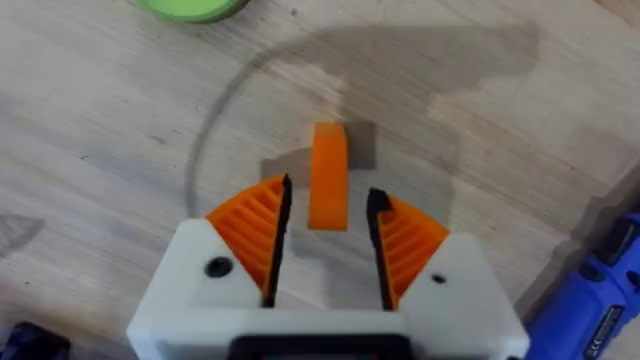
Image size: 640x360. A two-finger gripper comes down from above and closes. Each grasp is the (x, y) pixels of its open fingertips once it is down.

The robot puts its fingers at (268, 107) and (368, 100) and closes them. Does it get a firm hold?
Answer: No

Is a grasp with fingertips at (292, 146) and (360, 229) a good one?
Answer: Yes

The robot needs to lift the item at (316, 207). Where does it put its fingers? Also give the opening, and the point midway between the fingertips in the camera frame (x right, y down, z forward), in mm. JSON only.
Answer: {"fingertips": [[284, 184], [369, 182]], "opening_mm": 46, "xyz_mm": [1, 5, 198]}

